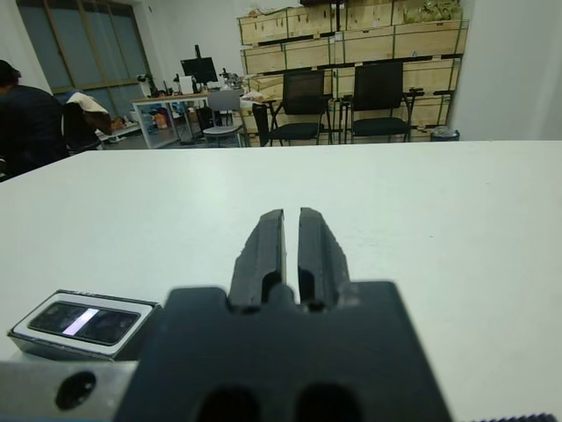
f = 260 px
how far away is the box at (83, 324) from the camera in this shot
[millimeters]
187 millimeters
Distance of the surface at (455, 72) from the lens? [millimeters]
2126 millimeters
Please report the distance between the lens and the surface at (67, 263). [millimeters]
296 millimeters
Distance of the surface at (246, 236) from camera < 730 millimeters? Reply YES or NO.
YES
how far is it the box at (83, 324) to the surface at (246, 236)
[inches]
6.6 inches
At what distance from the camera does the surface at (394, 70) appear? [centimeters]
213.6 centimeters
